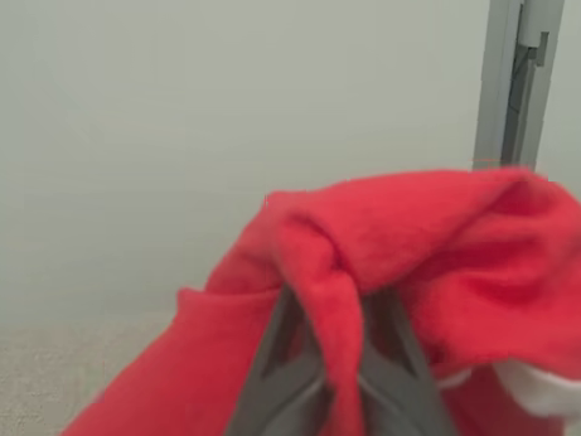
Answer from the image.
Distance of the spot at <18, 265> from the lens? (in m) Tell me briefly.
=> In this image, the depth of the spot at <18, 265> is roughly 0.750 meters.
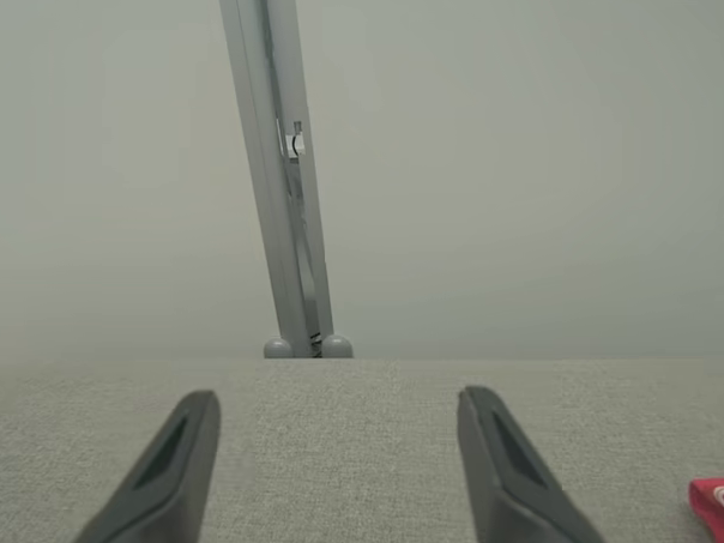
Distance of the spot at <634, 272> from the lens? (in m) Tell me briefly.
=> In this image, the depth of the spot at <634, 272> is roughly 0.652 meters.
